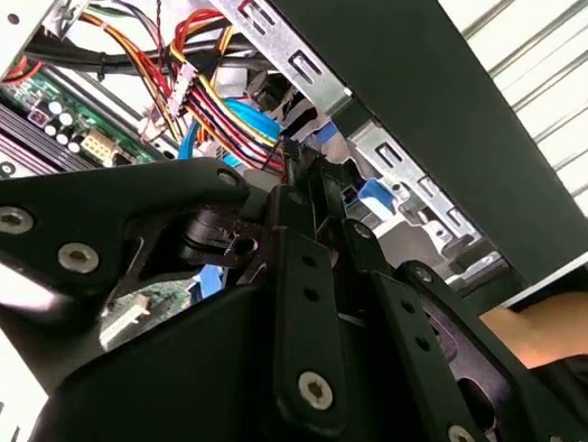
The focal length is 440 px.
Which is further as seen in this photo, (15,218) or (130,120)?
(130,120)

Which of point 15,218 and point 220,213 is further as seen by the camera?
point 220,213

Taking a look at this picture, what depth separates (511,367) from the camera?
0.098m

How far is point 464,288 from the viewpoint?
0.216 meters

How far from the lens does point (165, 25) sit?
0.282m

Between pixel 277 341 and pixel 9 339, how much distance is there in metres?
0.040

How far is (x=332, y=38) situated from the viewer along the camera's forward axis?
0.444 ft

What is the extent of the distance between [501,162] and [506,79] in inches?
8.27

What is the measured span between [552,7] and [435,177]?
9.14 inches

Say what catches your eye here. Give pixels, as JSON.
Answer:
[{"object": "blue data cable", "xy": [255, 120]}]

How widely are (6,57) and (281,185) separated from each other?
100mm

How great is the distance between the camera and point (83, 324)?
69mm

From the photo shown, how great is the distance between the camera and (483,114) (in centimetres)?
15.7

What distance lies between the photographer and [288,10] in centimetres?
12.9

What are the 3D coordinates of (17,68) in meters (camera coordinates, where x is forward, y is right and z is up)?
(0.262, -0.171, 0.094)

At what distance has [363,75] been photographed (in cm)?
14.4

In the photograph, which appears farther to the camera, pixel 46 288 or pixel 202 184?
pixel 202 184

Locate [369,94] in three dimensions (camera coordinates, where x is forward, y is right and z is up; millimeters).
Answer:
(148, 25, 42)
